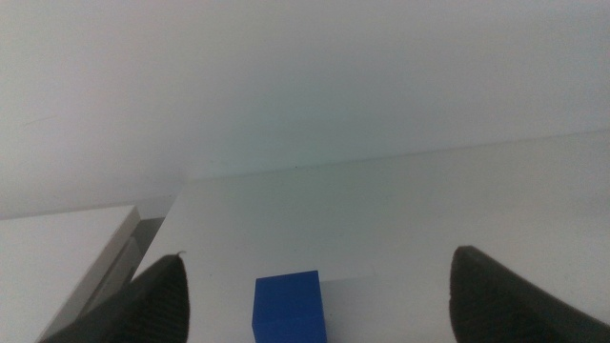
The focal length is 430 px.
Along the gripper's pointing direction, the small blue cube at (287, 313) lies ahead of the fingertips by 5.8 inches.
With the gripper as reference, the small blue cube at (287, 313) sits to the left.
